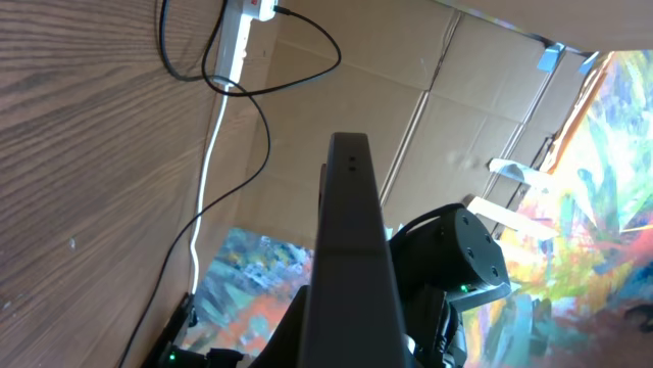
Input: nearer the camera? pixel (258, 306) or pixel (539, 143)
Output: Pixel (539, 143).
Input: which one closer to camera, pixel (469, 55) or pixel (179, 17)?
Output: Pixel (179, 17).
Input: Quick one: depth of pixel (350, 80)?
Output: 91.9 centimetres.
